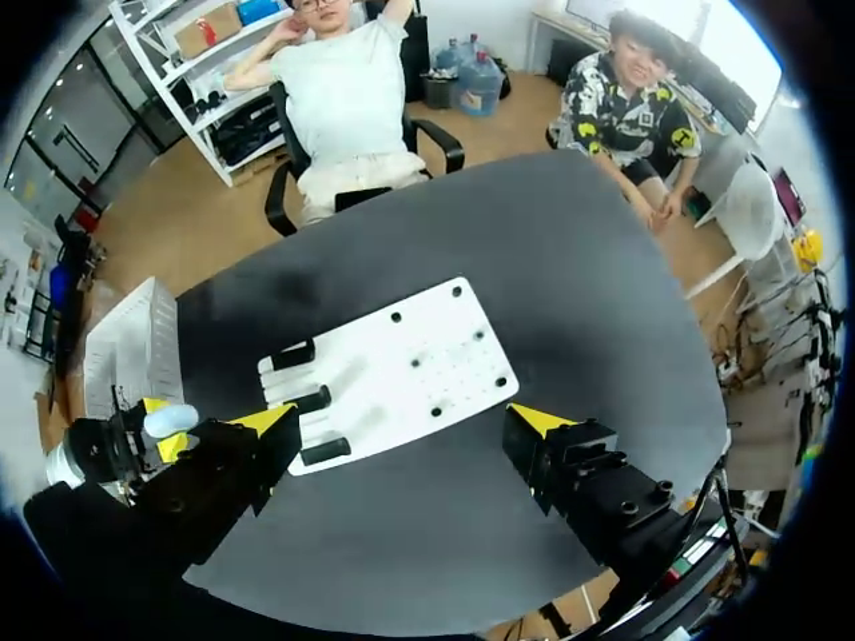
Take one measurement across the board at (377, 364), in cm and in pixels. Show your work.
True size ≈ 15.8 cm
Edges: (358, 319), (410, 441)
Apparent size = sqrt((410 - 358)^2 + (441 - 319)^2) = 133 px
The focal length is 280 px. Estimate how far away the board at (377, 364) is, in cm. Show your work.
Depth = focal length * true size / apparent size = 280 * 15.8 / 133 = 33.3 cm
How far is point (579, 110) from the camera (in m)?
0.608
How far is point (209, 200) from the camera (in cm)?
155.1
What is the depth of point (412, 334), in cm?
33.5
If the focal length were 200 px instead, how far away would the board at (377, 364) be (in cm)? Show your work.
Depth = focal length * true size / apparent size = 200 * 15.8 / 133 = 23.8 cm
